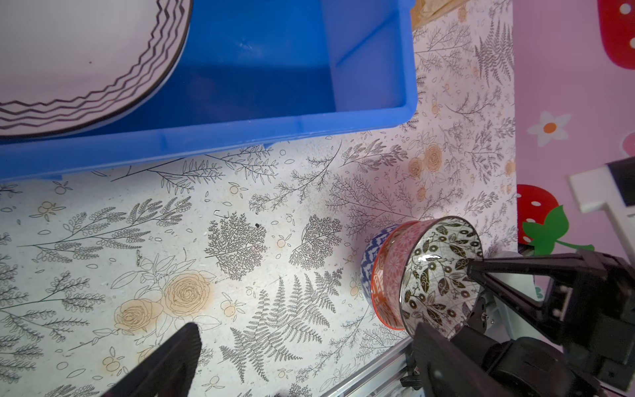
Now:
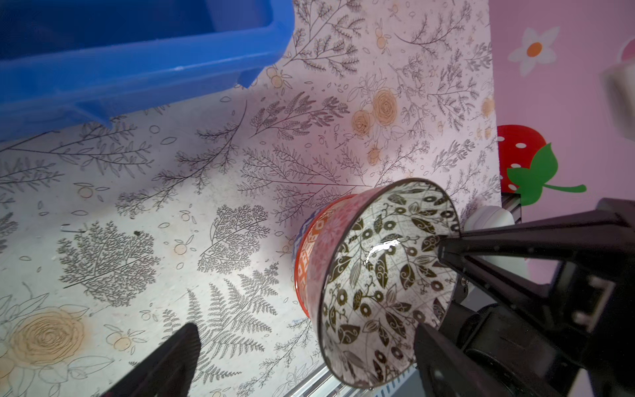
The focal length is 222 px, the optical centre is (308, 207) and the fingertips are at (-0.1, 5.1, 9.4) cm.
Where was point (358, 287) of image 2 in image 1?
[408, 288]
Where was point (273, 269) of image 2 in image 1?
[338, 273]
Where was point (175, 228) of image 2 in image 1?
[281, 226]
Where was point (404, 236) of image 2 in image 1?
[443, 257]
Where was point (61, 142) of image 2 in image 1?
[229, 153]
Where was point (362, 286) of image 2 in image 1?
[411, 288]
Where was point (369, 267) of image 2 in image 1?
[416, 276]
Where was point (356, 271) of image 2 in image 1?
[407, 276]
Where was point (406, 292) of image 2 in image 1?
[442, 297]
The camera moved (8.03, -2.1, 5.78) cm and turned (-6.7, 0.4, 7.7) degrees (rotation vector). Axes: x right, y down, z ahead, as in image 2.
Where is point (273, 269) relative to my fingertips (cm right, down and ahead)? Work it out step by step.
Match in image 1: (338, 273)
Lens distortion: small
Corrected for the turn = (338, 273) rotated by (6.7, -0.4, -7.7) degrees = (342, 241)
Disparity in x = 342 - 273 = 69 px
Pixels from centre = 342 - 308 = 34 px
Depth = (focal length × move right - pixels from centre × move ahead) / disparity = (222 × 8.03 - 34 × 5.78) / 69 = (1782.66 - 196.52) / 69 = 1586.14 / 69 = 23.0 cm
Right of the camera ≈ -3.6 cm
Down from the camera ≈ 5.9 cm
Offset = (right, down, depth) - fingertips = (-3.6, 5.9, 23.0) - (-0.1, 5.1, 9.4) = (-3.5, 0.8, 13.6) cm
Between the fingers? no
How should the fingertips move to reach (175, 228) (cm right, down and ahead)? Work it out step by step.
Match in image 1: (281, 226)
Lens distortion: small
Corrected for the turn = (281, 226) rotated by (6.7, -0.4, -7.7) degrees = (281, 204)
Disparity in x = 281 - 175 = 106 px
Pixels from centre = 281 - 308 = -27 px
Depth = (focal length × move right - pixels from centre × move ahead) / disparity = (222 × 8.03 - (-27) × 5.78) / 106 = (1782.66 - (-156.06)) / 106 = 1938.72 / 106 = 18.3 cm
Right of the camera = (x - centre x) × depth / focal length = (175 - 308) × 18.3 / 222 = -11.0 cm
Down from the camera = (y - centre y) × depth / focal length = (228 - 207) × 18.3 / 222 = 1.7 cm
Offset = (right, down, depth) - fingertips = (-11.0, 1.7, 18.3) - (-0.1, 5.1, 9.4) = (-10.9, -3.4, 8.9) cm
Between the fingers? no
